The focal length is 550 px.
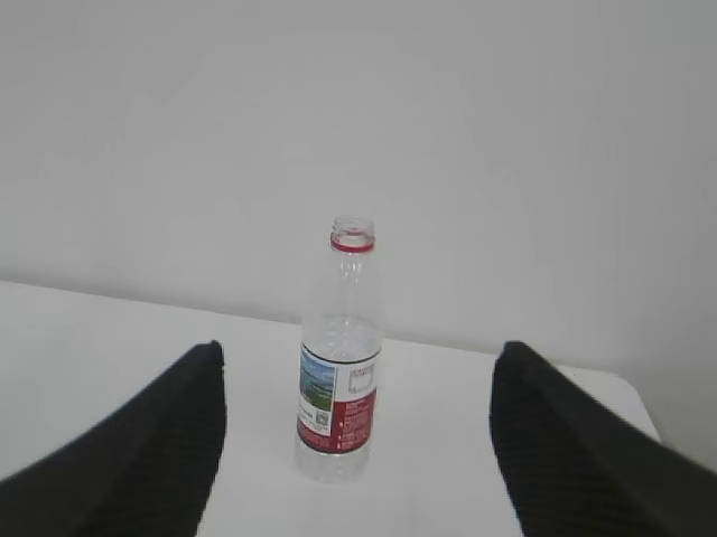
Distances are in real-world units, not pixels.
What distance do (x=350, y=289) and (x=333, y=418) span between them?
107 millimetres

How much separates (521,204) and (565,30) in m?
0.172

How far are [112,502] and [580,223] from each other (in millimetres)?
581

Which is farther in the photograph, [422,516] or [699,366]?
[699,366]

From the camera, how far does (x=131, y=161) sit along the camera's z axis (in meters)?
0.632

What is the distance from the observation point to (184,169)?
62.7 centimetres

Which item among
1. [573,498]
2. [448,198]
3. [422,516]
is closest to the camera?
[573,498]

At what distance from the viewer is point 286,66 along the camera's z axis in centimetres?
55.8

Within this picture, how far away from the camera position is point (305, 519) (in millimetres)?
423

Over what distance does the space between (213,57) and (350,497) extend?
43.7 cm

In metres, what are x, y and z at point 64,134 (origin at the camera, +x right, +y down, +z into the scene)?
(-0.337, -0.130, 0.630)

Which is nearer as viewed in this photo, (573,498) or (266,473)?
(573,498)

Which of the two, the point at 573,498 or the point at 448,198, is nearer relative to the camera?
the point at 573,498

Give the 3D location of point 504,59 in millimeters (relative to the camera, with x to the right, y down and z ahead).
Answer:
(137, -180, 526)

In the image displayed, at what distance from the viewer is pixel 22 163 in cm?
65.5

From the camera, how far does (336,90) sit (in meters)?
0.561

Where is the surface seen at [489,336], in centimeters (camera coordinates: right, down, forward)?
(15.4, 10.5, 66.2)

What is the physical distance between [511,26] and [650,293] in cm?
32.5

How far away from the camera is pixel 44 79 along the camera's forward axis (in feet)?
1.980

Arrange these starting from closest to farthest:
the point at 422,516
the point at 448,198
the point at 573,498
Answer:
the point at 573,498
the point at 422,516
the point at 448,198

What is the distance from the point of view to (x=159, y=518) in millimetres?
84

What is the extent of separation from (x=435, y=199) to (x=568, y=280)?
0.175 m

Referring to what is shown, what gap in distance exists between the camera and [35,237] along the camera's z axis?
2.289ft
